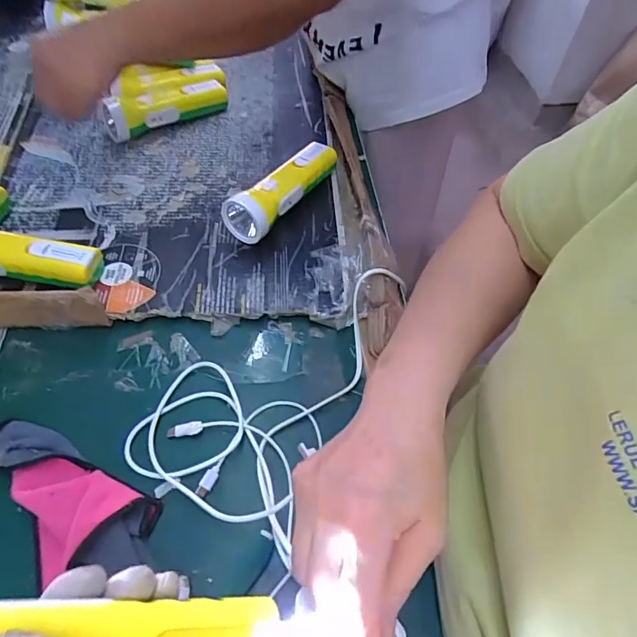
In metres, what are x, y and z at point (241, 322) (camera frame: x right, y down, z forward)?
(-0.077, 0.004, 0.459)

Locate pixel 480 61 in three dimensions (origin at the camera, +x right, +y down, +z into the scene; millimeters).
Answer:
(257, -407, 729)

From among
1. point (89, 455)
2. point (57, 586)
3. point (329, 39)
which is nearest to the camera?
point (57, 586)

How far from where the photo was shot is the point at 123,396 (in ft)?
1.35

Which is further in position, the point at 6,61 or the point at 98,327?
the point at 6,61

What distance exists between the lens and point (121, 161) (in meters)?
0.59

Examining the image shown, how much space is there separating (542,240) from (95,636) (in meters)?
0.33

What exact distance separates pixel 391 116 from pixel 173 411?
49.3 centimetres

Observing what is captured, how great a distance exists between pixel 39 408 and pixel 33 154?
0.36 m

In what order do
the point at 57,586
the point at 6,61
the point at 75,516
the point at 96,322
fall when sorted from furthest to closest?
the point at 6,61 → the point at 96,322 → the point at 75,516 → the point at 57,586

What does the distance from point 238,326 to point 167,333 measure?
68 millimetres

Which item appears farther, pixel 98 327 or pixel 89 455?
pixel 98 327

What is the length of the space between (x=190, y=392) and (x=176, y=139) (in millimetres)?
377

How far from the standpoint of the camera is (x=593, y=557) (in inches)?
7.96

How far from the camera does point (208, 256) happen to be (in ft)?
1.64

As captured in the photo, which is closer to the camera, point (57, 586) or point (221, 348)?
point (57, 586)

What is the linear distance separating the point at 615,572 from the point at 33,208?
0.62m

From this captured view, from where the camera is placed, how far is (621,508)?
0.20 m

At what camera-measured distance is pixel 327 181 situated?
573 mm

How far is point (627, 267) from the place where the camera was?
22.0cm

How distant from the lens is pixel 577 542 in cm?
21.0

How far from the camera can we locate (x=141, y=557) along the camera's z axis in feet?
1.09

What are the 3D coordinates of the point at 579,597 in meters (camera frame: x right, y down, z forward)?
(0.114, 0.122, 0.201)
